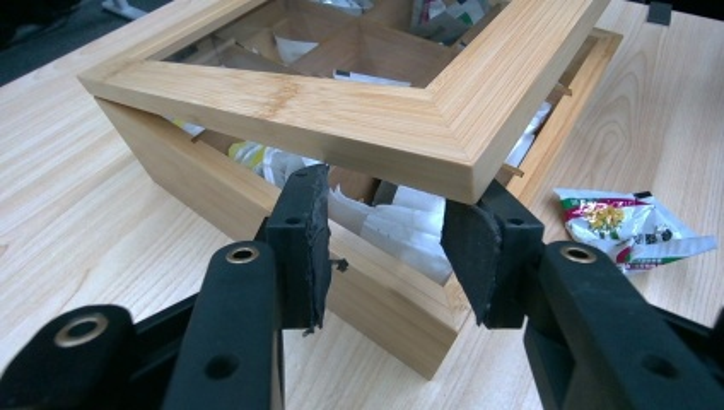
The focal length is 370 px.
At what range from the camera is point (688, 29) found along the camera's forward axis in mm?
371

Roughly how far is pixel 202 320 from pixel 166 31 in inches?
9.46

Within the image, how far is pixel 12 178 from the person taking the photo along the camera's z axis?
272 mm

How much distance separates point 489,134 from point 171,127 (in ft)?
0.542

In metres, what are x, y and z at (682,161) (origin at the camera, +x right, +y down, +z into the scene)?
(0.234, -0.032, 0.268)

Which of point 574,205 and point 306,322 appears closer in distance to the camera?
point 306,322

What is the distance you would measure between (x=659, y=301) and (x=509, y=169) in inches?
5.06

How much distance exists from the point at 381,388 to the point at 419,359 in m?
0.029

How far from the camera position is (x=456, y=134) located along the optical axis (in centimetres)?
8.9

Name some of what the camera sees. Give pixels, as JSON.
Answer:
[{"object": "lid", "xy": [342, 111]}]

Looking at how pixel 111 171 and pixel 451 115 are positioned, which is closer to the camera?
pixel 451 115

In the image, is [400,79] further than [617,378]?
Yes

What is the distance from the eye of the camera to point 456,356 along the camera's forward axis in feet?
0.626

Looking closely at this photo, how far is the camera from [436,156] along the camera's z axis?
85 millimetres

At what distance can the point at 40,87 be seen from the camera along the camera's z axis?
0.341m

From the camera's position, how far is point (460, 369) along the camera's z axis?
0.187m

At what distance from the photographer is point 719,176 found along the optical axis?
0.849 ft

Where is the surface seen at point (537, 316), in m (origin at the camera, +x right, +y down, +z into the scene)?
(0.036, 0.023, 0.075)
